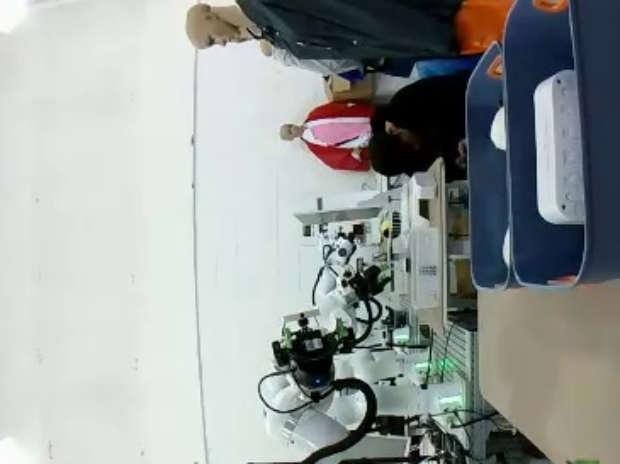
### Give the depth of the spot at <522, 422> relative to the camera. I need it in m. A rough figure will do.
around 0.86 metres

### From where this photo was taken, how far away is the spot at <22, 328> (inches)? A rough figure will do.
around 177 inches

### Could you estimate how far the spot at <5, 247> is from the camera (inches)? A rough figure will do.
around 177 inches

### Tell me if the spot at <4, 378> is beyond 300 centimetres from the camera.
yes

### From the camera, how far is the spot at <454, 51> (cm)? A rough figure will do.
around 204 centimetres

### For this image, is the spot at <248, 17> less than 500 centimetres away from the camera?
yes

